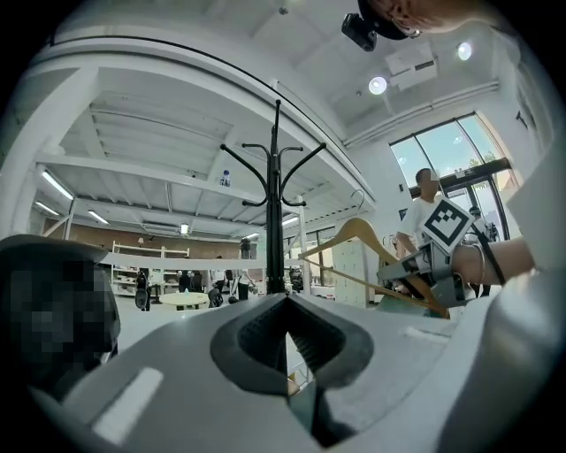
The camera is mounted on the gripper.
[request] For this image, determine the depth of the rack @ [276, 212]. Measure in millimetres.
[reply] 415 mm
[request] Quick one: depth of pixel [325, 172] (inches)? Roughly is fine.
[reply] 71 in
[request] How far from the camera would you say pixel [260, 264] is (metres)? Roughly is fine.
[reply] 0.74 m
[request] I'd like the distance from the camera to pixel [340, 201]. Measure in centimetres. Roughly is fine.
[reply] 339 cm
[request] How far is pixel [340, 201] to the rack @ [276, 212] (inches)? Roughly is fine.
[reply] 134 in
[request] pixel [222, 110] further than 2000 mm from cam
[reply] No
